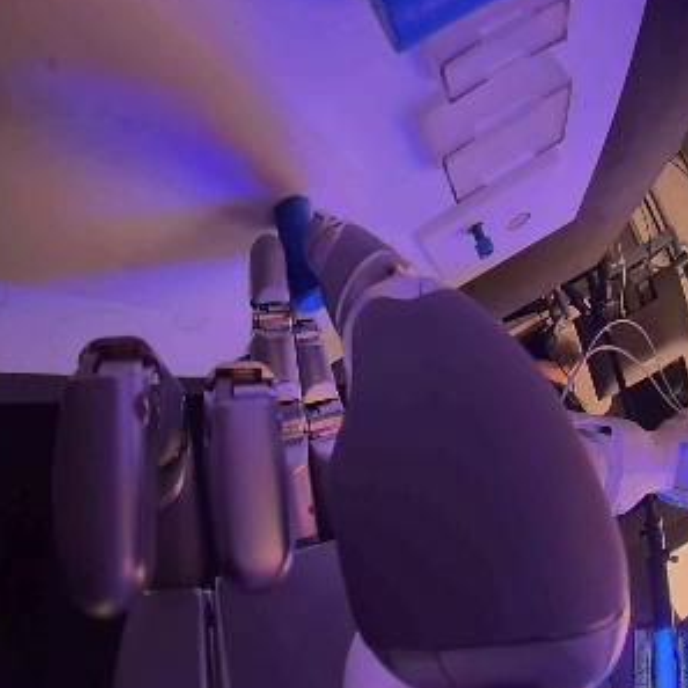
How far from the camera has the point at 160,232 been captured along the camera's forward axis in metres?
0.116

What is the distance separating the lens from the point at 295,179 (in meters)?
0.125

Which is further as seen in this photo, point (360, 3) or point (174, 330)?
point (174, 330)

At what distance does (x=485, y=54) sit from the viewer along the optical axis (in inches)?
3.31

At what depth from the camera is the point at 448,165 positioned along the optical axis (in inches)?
4.83

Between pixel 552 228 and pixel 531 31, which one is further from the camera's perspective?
pixel 552 228

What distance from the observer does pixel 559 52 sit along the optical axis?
0.095 meters

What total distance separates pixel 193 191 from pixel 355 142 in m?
0.066

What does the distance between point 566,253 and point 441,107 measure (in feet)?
1.362

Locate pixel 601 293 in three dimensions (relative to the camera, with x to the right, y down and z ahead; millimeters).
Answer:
(667, -112, 637)

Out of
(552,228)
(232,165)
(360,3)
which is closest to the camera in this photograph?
(360,3)

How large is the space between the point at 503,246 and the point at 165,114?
11.05 inches

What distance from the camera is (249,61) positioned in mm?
77

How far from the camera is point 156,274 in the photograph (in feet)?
0.445

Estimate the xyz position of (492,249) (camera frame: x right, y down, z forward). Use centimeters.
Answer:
(10.4, -5.5, 20.2)

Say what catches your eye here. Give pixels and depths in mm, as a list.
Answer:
- small blue peg (295, 230): 123 mm

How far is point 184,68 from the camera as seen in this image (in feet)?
0.230

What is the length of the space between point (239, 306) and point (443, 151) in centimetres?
14.6
